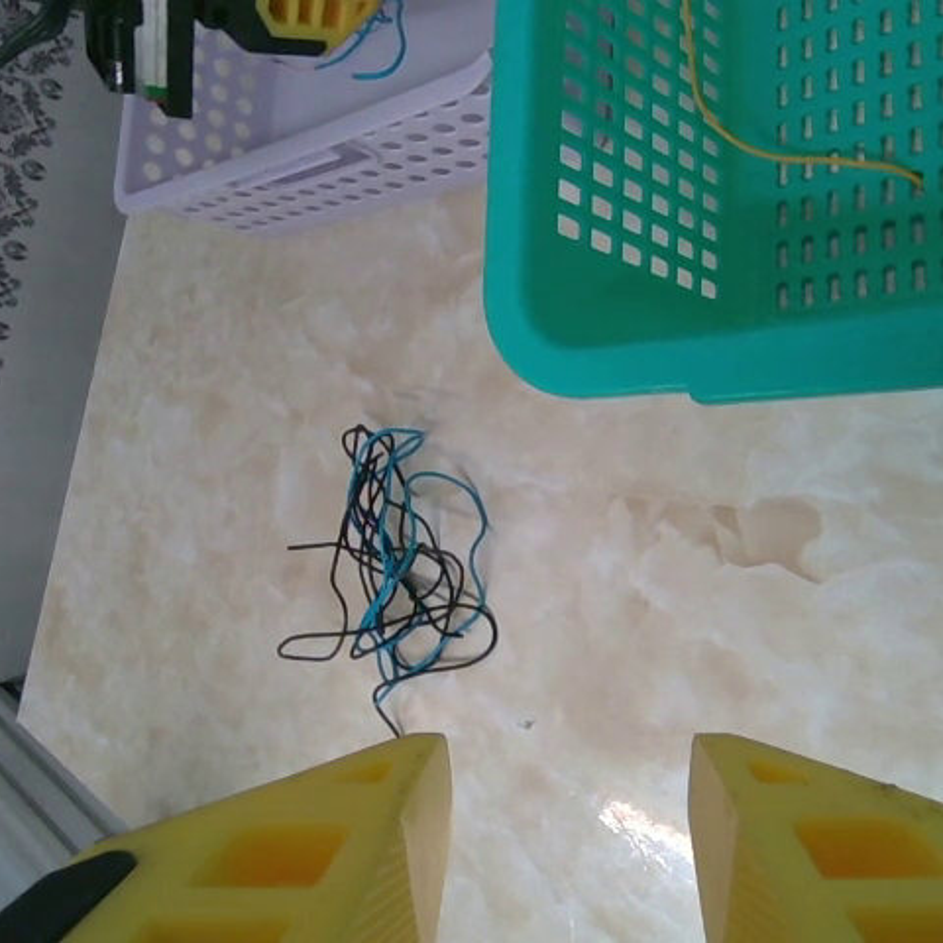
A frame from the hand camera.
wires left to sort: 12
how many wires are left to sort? There are 12 wires left to sort.
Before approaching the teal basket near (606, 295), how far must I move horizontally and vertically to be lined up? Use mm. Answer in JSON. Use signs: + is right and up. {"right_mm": 12, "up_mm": 22}
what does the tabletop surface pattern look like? It has a glossy, marble-like pattern in beige and cream.
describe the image A gripper's yellow jaws face a tangle of black and blue wires on a table, with a teal basket holding a yellow wire and a pale purple basket behind.
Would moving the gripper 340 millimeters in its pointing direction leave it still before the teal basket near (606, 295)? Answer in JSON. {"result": false}
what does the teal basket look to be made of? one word Plastic
